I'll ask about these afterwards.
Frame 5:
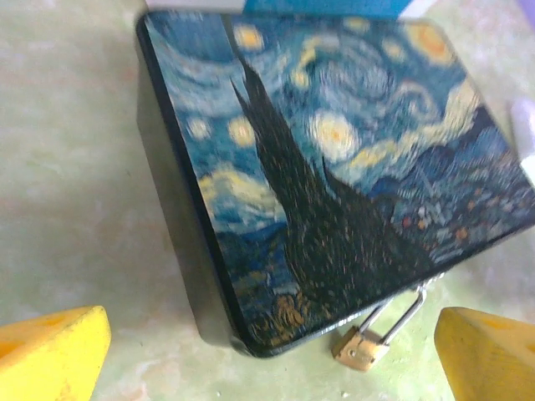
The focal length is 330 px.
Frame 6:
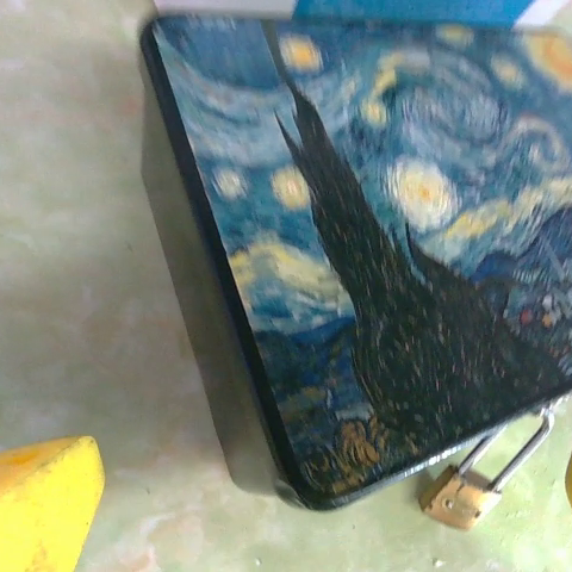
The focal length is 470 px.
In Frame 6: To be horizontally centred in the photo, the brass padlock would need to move left.
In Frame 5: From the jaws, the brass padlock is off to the right as seen in the photo.
